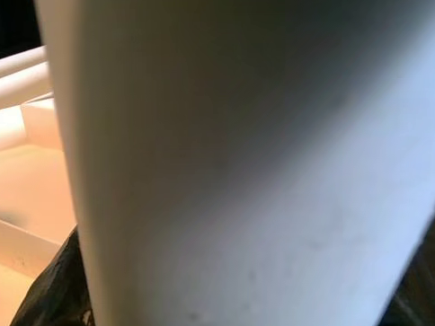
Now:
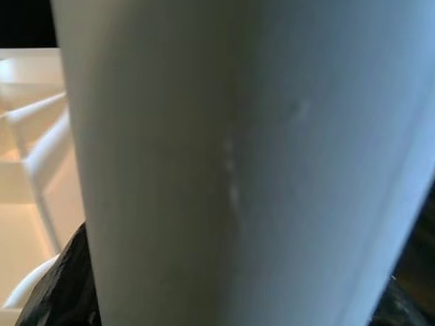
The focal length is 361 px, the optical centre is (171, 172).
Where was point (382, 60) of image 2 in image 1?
out of view
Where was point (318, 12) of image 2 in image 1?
out of view
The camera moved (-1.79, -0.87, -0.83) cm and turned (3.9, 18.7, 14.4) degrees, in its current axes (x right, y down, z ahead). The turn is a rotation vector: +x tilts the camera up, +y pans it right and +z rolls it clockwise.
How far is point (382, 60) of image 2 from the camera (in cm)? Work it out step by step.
In image 1: out of view, so can't triangulate
Depth by eye ≈ 4.1 cm
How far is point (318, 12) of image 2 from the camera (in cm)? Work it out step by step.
In image 1: out of view, so can't triangulate
Depth by eye ≈ 3.8 cm
